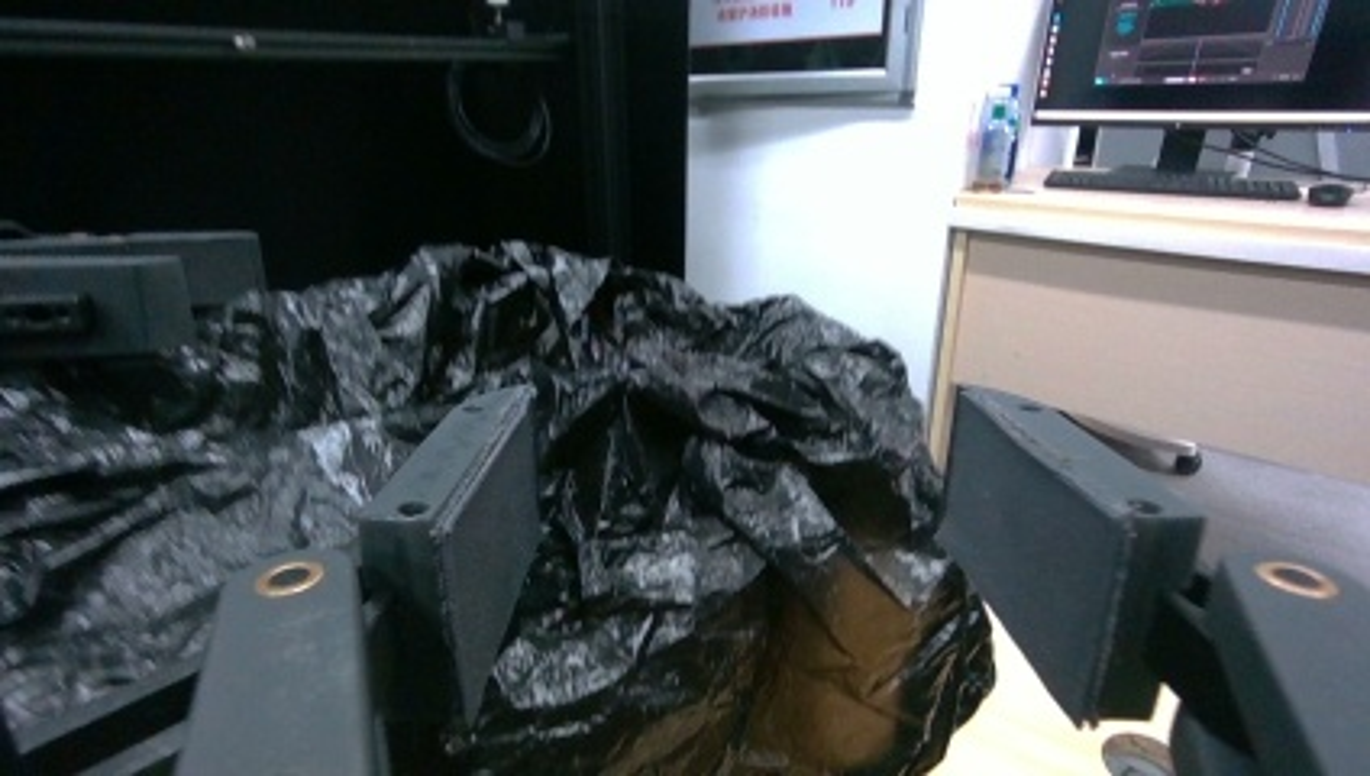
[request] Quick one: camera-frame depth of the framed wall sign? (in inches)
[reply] 62.6
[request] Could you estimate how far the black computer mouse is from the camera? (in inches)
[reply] 48.2
